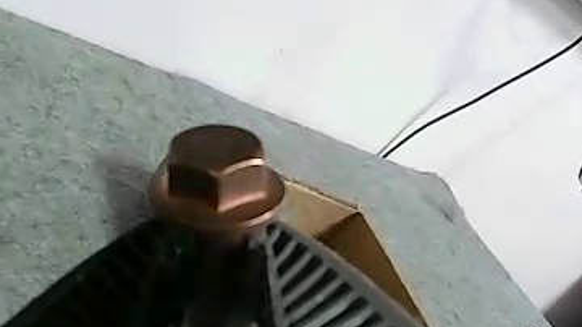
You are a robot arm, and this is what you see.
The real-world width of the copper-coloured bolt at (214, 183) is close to 0.8 in.
